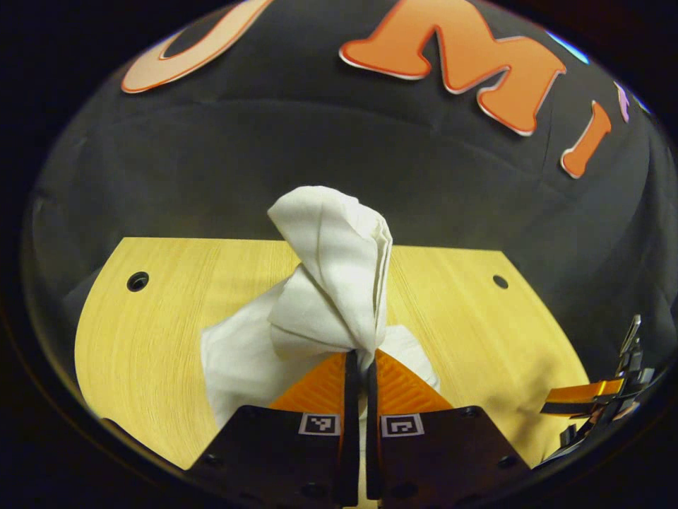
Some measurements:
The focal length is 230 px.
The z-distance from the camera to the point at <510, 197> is 39 centimetres.
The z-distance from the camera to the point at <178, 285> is 35 centimetres.
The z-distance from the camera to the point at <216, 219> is 40 centimetres.
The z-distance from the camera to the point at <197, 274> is 39 centimetres.
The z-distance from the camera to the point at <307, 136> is 29 centimetres.
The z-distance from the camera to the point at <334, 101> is 24 centimetres.
